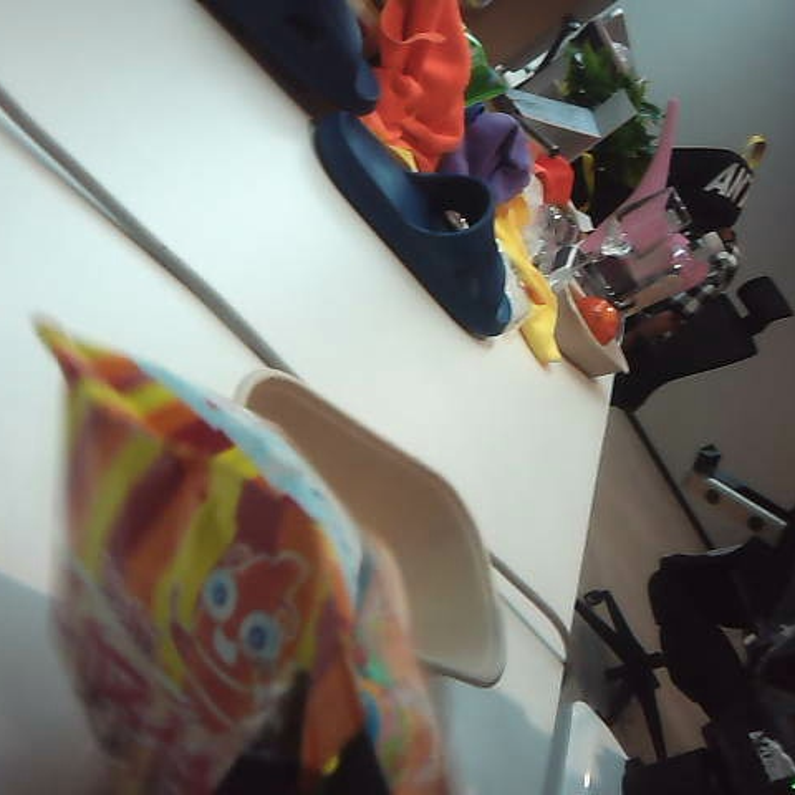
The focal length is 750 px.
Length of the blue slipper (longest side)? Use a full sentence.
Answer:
A ruler laid along the blue slipper would read about 9.1 inches.
